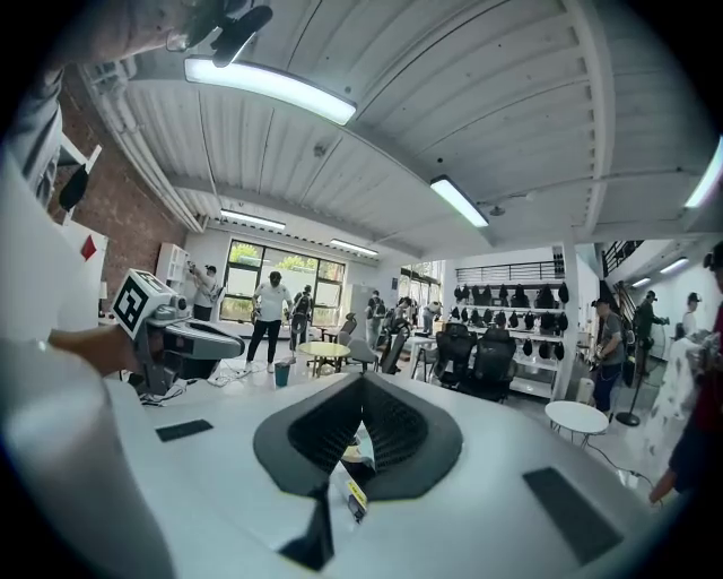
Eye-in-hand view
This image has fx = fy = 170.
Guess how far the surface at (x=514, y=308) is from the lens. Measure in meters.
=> About 2.244 meters.
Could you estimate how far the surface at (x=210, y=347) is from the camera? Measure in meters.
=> About 0.155 meters.
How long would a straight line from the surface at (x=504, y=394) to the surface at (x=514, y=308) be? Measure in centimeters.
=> About 147.2 centimeters.
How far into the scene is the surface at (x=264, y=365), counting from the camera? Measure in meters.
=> About 2.621 meters.
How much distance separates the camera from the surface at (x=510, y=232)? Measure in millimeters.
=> About 2616 millimeters.
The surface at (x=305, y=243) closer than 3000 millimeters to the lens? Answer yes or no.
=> No.
